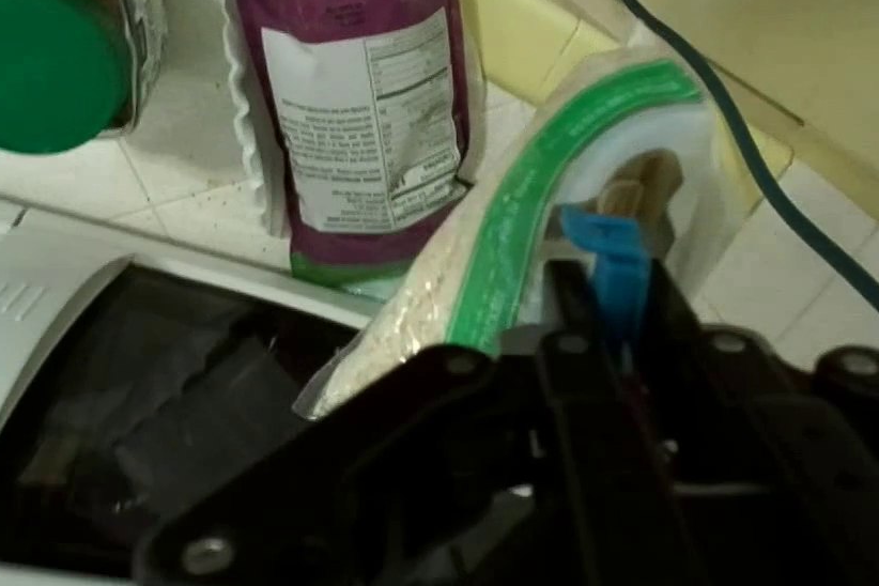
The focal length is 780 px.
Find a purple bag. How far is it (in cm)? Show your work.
Position in the image: (355, 110)
Edge pixels: (247, 121), (483, 79)
Apparent size = √((483 − 247)² + (121 − 79)²) = 240 px
True size ≈ 12.5 cm
Depth = focal length × true size / apparent size = 780 × 12.5 / 240 = 40.6 cm
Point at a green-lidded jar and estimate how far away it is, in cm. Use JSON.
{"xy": [24, 62], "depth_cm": 28.2}
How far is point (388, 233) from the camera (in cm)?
43.3
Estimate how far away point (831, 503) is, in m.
0.085
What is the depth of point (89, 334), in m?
0.358
